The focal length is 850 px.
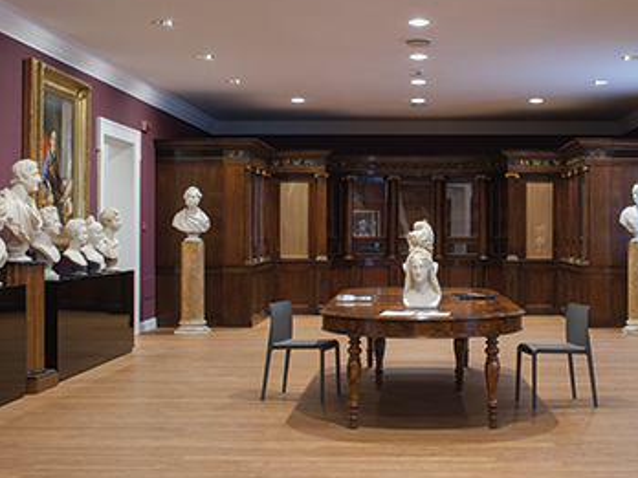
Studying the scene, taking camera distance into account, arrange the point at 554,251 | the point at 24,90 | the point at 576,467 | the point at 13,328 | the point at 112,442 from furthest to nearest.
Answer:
the point at 554,251 → the point at 24,90 → the point at 13,328 → the point at 112,442 → the point at 576,467

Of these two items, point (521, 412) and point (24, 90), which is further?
point (24, 90)

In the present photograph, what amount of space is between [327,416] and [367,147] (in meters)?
9.09

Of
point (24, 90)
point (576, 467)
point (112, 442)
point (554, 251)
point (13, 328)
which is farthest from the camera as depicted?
point (554, 251)

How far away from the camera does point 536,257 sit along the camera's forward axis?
41.1 ft

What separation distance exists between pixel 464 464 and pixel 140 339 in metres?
6.31

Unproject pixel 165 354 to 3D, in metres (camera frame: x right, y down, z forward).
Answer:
(-1.51, 1.16, 8.93)

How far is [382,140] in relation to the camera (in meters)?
14.4

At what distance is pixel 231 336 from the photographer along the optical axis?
10.4 m

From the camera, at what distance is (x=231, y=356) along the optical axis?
870 centimetres

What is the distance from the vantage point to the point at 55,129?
27.2 feet

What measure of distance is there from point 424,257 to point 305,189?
7622mm

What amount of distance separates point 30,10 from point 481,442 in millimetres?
5059

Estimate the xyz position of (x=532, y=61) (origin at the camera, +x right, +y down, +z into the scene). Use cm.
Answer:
(225, -188, 876)

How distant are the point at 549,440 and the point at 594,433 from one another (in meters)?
0.36

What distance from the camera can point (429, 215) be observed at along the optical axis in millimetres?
13915

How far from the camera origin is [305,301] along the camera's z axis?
13102mm

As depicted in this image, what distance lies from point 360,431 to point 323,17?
11.7 ft

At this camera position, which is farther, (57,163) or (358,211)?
(358,211)

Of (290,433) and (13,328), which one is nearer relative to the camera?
(290,433)

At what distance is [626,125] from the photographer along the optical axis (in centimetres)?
1335

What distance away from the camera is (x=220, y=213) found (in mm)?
11509

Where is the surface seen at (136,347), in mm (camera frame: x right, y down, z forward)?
(-1930, 1156, 9582)
